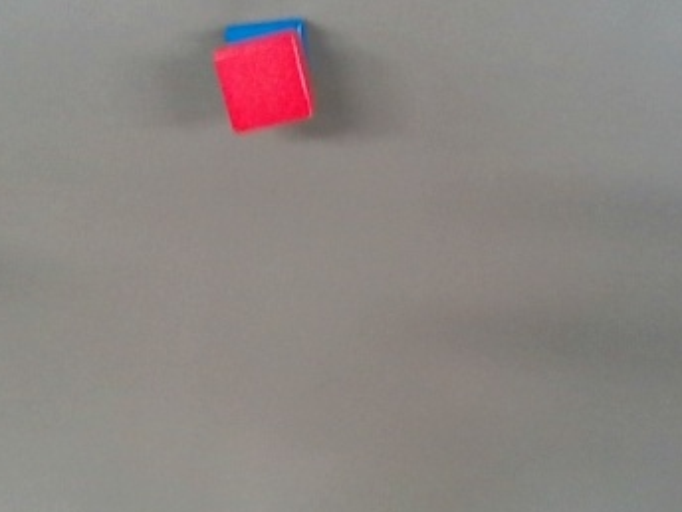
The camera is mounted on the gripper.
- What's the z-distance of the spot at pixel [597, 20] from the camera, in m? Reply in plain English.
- The spot at pixel [597, 20] sits 0.529 metres from the camera.
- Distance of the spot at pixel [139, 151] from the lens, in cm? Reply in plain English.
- The z-distance from the camera to the spot at pixel [139, 151] is 55.5 centimetres.
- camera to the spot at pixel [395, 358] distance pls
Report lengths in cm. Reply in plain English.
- Along the camera's viewing axis, the spot at pixel [395, 358] is 60.9 centimetres out.
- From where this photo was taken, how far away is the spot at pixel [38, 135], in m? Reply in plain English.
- Measured from the camera, the spot at pixel [38, 135] is 0.551 metres away.
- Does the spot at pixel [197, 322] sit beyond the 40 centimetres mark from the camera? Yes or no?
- Yes.
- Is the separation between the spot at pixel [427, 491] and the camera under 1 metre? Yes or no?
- Yes.
